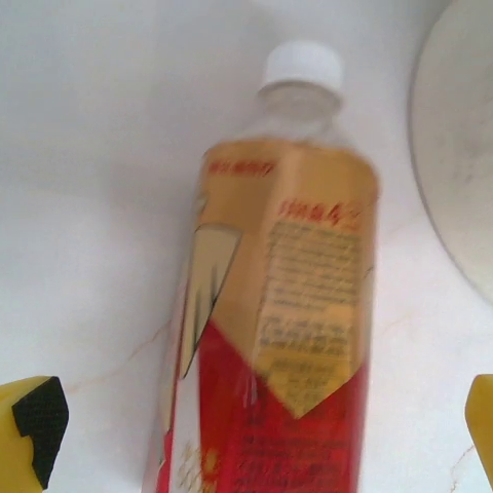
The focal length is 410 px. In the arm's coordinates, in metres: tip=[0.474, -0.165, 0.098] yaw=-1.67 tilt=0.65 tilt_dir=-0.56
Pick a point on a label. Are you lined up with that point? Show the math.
Label: pixel (265, 401)
Going straight down, the gripper lands at: (251, 386)
Gap right in the image ~ 0.003 m
Gap up in the image ~ -0.004 m
Image right, in the arm's axes = (cos(yaw), sin(yaw)) = (cos(-1.67), sin(-1.67)) = (-0.099, -0.995)
Image up, in the arm's axes = (-sin(yaw), cos(yaw)) = (0.995, -0.099)
Move = gap right * image right + gap up * image up = 0.003 * (-0.099, -0.995) + (-0.004) * (0.995, -0.099) = (-0.004, -0.003) m
New position = tip + move = (0.474, -0.165) + (-0.004, -0.003) = (0.470, -0.168) m
Distance to move = sqrt((-0.004)**2 + (-0.003)**2) = 0.005 m
Lined up (within 0.02 m)? 0.005 < 0.02, so yes
